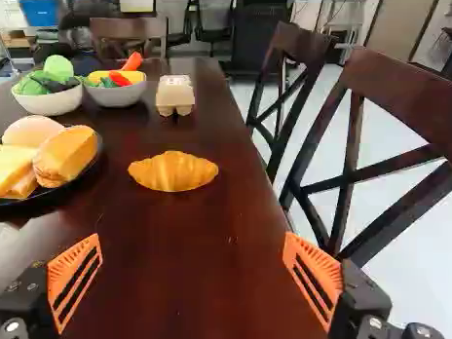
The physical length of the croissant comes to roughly 14.8cm.
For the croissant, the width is 6.7cm.
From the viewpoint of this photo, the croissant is 35.5cm away.
